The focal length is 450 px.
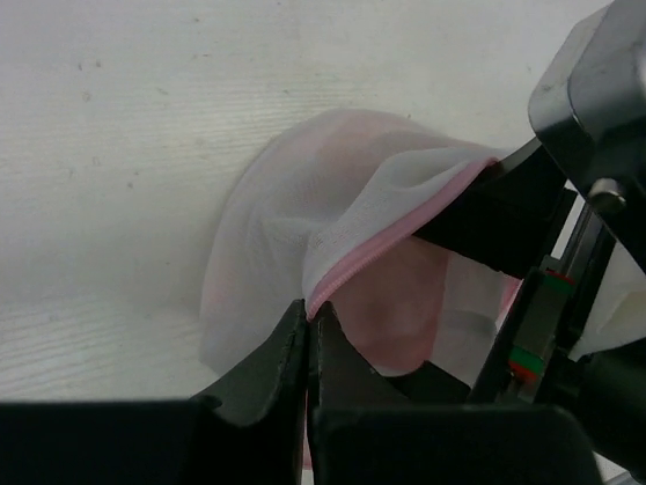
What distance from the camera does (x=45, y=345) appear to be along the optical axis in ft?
0.727

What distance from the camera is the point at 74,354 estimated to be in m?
0.226

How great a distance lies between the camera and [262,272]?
247mm

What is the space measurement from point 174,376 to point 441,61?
242mm

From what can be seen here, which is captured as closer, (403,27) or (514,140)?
(403,27)

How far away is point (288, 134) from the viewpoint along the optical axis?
0.820 feet

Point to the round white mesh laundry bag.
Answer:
(302, 171)

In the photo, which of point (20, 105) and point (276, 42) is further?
point (276, 42)

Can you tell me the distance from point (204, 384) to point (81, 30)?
187mm

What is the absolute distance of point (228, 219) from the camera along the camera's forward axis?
0.243 m

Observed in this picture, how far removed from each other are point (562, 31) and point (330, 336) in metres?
0.309

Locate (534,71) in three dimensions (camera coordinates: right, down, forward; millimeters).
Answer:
(146, -118, 301)

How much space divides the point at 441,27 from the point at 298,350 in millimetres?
247

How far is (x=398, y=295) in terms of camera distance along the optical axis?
9.75 inches

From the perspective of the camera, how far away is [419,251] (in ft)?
0.818

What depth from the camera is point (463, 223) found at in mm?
196

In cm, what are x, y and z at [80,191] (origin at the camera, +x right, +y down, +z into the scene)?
(-11.6, -2.4, 22.0)

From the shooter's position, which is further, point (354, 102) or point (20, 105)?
point (354, 102)
